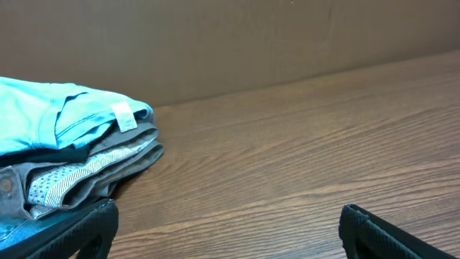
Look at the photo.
Query: fingertips to the grey garment at 15,173, forward component along the gripper's pointing direction only in mm? Format: JSON
Result: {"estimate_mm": 136}
Query: How far in front of the end effector tip, along its axis, is the label in mm? Format: JSON
Result: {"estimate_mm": 275}
Query: Is the grey garment at 15,173 located at the right of the gripper, in this picture? Format: JSON
Result: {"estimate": false}
Query: hmm, the light blue garment at 56,115... left of my hand or right? Format: JSON
Result: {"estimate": "left"}
Query: Side offset from my fingertips to the label in mm? Format: JSON Count left as positive.
Result: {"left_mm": 175}
